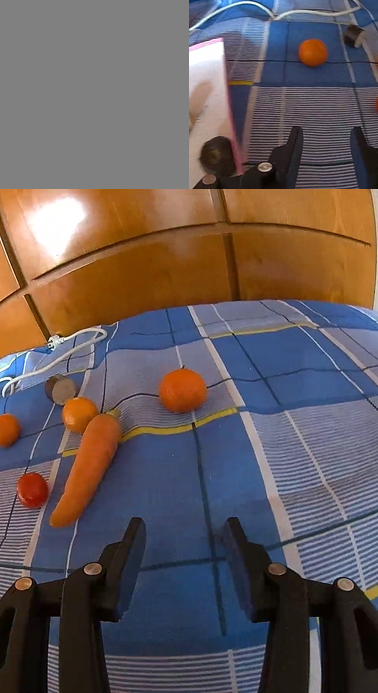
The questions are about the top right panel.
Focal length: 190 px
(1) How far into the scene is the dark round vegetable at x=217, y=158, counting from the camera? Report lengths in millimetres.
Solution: 160
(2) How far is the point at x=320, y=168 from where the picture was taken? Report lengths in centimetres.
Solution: 17.2
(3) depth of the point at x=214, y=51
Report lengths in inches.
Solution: 10.8
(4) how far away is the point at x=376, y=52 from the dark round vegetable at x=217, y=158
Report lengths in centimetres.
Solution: 27.8
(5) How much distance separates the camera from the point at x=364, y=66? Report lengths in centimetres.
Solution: 26.1
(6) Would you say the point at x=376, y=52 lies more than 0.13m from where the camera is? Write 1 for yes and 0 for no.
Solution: 1
